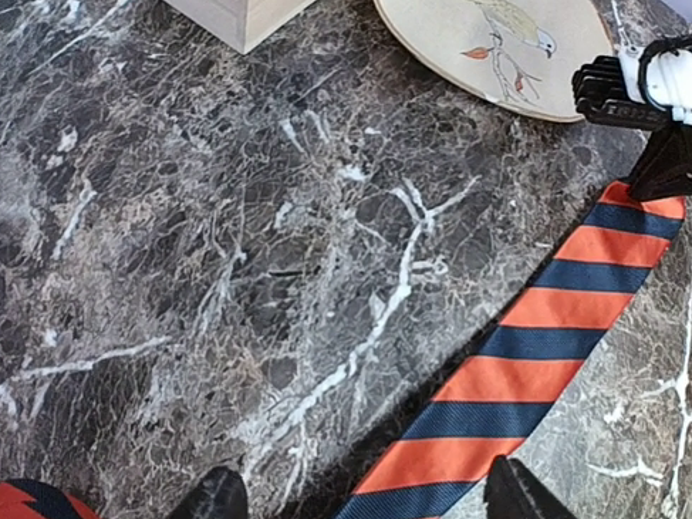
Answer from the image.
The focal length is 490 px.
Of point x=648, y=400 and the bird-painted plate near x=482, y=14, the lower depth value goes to point x=648, y=400.
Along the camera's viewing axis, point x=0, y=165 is 23 centimeters out.
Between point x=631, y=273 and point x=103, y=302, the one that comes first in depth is point x=103, y=302.
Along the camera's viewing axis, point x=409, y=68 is 30 centimeters out.
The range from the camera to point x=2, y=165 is 23 centimeters.
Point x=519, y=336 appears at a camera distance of 25 centimeters.
